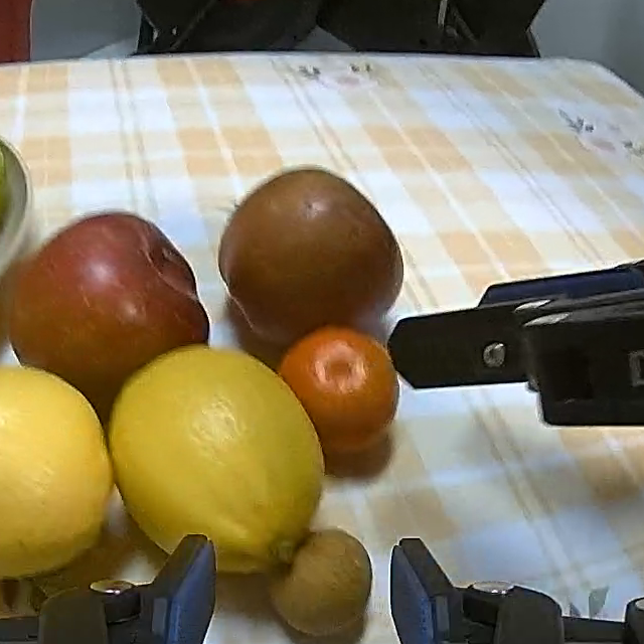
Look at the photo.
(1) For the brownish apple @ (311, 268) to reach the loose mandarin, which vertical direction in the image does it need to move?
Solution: down
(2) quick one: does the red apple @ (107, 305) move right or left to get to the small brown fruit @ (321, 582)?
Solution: right
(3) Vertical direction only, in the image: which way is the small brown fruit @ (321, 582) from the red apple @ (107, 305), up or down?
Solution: down
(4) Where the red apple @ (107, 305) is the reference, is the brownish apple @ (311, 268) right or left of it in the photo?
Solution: right
